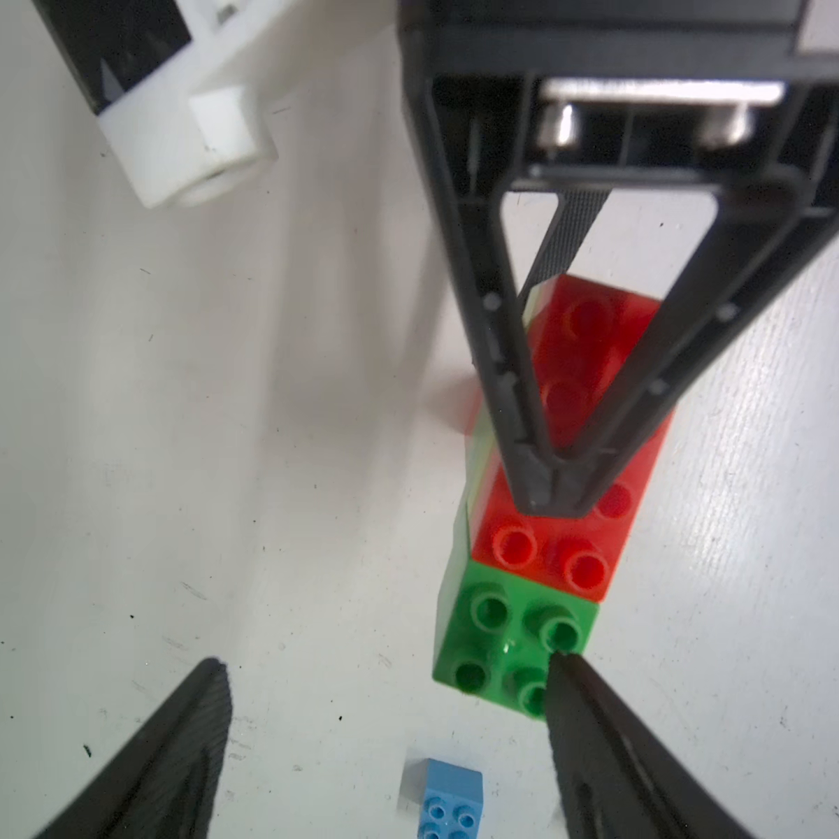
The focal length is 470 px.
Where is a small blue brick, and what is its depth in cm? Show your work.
Pixel: (451, 802)
Endpoints: (422, 798), (482, 806)
Size in pixels = sqrt((482 - 422)^2 + (806 - 798)^2) = 61 px
True size ≈ 3.2 cm
Distance = focal length * true size / size in pixels = 470 * 3.2 / 61 = 24.7 cm
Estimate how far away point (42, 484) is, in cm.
28.6
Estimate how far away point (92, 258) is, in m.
0.259
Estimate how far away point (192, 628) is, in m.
0.285
